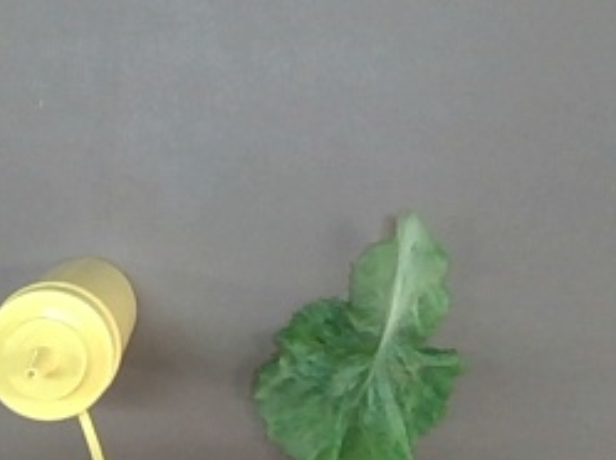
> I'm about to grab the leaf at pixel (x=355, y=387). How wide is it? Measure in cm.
About 14.1 cm, judging by the image.
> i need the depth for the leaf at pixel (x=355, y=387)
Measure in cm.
It's roughly 58.4 cm from the lens.
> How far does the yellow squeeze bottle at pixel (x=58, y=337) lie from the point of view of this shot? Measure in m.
Close to 0.429 m.
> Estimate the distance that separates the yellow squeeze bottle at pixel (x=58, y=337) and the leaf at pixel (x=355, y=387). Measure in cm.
Best guess: 22.6 cm.
